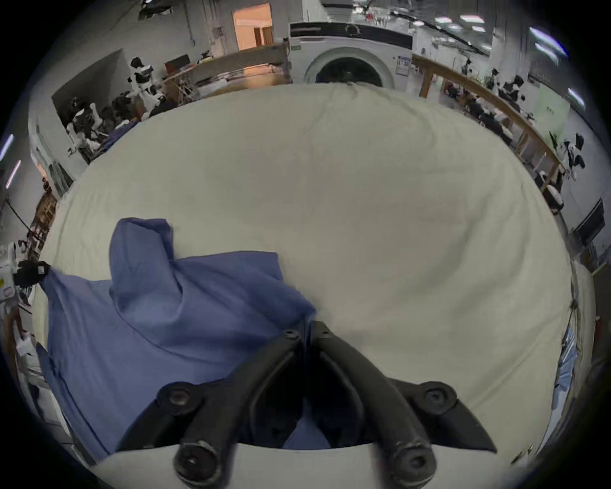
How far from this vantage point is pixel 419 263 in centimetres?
12.7

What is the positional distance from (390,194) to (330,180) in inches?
2.42

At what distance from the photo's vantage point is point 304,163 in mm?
186

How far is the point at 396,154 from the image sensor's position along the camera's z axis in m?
0.192

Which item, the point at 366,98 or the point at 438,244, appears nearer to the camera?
the point at 438,244

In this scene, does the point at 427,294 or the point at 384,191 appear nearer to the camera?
the point at 427,294

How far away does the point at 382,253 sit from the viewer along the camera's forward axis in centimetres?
13.5

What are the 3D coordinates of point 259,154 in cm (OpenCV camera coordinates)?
(-5.6, -11.1, 20.1)

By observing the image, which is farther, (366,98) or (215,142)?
(366,98)

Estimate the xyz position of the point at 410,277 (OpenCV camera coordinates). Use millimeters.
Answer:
(81, 25, 124)

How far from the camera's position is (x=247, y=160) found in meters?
0.197

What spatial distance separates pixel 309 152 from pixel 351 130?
0.286ft

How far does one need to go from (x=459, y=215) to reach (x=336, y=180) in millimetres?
140

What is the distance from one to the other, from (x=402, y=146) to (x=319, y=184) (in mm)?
145

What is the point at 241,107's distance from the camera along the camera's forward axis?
1.037 feet

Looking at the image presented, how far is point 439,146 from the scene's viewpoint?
211mm

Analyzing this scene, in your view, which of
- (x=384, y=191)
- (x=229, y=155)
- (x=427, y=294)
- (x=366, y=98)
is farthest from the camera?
(x=366, y=98)

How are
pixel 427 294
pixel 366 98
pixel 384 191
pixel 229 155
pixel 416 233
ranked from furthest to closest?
pixel 366 98 > pixel 229 155 > pixel 384 191 > pixel 416 233 > pixel 427 294

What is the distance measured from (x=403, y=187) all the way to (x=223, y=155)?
0.738 ft

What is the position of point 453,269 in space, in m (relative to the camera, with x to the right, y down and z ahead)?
(0.129, 0.021, 0.121)

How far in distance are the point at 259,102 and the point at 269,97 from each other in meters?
0.039

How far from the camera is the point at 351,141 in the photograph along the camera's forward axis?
0.206 metres

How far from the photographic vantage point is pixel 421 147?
0.669 ft
